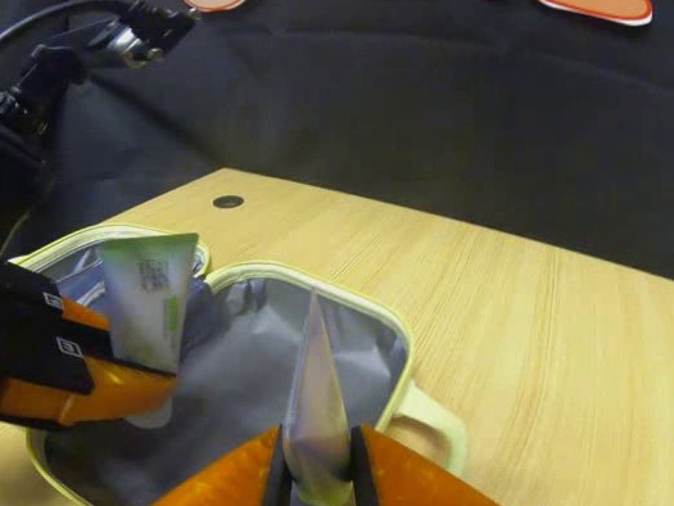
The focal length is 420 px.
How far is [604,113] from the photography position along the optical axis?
447 millimetres

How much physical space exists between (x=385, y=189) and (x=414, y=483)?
0.585 m

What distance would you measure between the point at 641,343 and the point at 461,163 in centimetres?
36.9

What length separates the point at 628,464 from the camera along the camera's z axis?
240 mm

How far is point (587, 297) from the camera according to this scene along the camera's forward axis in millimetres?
462

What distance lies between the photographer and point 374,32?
507mm

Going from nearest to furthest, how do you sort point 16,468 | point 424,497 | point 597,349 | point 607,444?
point 424,497 → point 16,468 → point 607,444 → point 597,349

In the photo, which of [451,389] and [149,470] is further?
[451,389]

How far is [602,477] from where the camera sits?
0.766ft

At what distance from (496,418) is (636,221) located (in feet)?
1.410

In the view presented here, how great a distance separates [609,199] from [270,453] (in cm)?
59.2

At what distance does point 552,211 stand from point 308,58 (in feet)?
1.435

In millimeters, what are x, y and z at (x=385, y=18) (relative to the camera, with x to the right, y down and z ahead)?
(72, -359, 489)

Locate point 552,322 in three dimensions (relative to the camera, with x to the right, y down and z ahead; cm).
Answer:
(23.7, 8.1, 41.3)

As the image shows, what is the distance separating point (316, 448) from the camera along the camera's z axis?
117 millimetres

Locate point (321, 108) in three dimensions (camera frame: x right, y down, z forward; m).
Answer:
(-0.020, -0.252, 0.614)

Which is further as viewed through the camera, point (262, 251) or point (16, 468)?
point (262, 251)

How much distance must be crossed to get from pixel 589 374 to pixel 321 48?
22.54 inches

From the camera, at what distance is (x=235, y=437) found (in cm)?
25.9

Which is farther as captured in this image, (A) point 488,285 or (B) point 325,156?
(B) point 325,156

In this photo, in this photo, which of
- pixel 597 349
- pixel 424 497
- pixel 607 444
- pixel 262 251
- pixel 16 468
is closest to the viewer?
pixel 424 497

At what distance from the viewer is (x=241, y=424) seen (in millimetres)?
269

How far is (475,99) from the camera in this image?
0.525m
